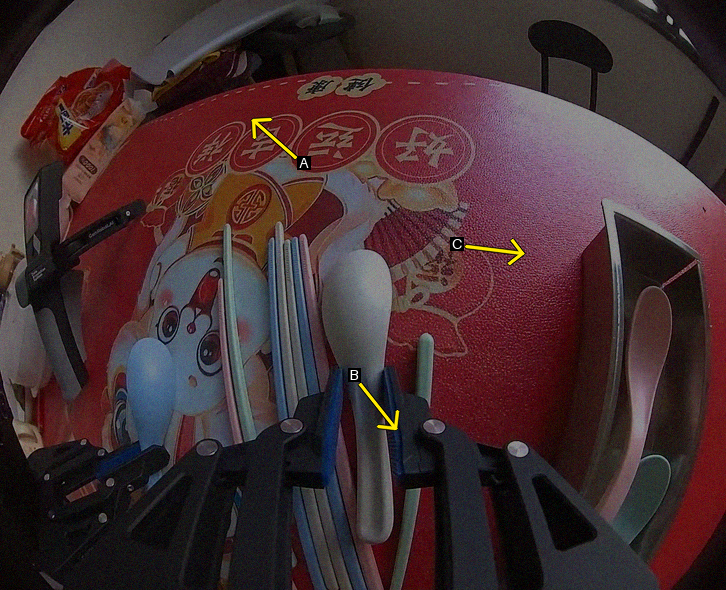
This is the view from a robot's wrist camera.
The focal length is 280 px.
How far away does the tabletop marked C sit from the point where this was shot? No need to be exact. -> 14 centimetres
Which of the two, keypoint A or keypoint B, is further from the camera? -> keypoint A
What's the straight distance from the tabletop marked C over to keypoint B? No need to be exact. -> 12 centimetres
